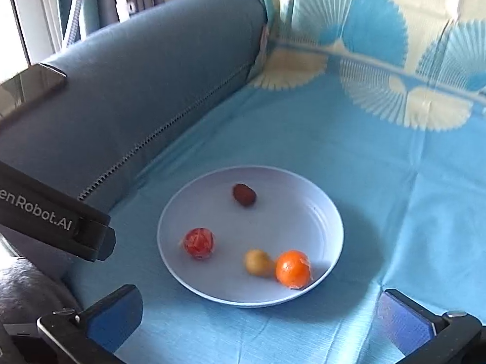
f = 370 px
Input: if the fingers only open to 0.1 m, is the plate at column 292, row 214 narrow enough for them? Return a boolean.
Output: False
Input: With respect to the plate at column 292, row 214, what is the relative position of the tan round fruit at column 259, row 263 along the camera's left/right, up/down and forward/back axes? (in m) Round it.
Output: 0.04 to the left; 0.05 down; 0.07 back
